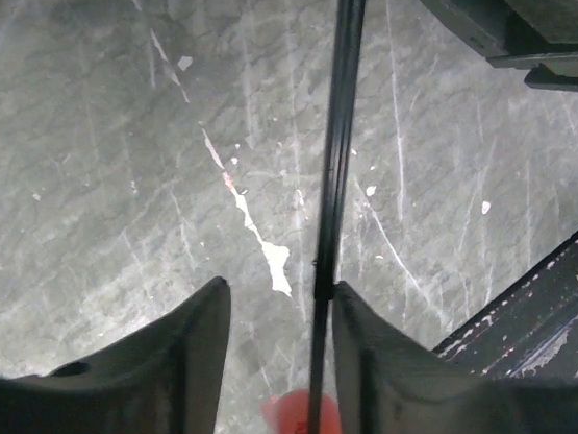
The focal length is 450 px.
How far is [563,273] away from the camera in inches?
15.27

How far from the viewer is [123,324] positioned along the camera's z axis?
25.0 centimetres

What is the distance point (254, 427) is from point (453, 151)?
0.238 m

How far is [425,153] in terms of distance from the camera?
1.055 feet

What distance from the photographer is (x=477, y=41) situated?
134 millimetres

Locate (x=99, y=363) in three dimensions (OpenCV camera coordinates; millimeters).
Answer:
(-33, 25, 77)

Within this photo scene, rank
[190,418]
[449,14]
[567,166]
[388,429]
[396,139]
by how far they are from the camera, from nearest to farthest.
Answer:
[388,429]
[190,418]
[449,14]
[396,139]
[567,166]

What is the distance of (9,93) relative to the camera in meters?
0.223

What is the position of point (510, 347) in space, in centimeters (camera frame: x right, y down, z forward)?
(18.6, 11.0, 36.8)

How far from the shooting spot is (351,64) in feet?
0.375

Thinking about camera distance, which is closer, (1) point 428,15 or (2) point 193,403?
(2) point 193,403

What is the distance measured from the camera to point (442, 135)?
1.069 ft

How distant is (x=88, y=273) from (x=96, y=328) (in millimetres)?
30

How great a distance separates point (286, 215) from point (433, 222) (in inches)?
4.61

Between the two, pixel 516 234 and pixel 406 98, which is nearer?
pixel 406 98

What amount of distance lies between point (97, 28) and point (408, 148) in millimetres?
206

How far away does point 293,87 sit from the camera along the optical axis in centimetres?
27.9

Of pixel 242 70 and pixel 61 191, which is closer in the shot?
pixel 61 191

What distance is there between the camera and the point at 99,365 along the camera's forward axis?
76 millimetres

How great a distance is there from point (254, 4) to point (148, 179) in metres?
0.120

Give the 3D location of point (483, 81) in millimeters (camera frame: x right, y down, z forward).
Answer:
(147, -102, 338)

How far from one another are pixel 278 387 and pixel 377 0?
261 millimetres

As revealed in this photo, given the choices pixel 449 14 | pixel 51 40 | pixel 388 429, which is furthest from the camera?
pixel 51 40
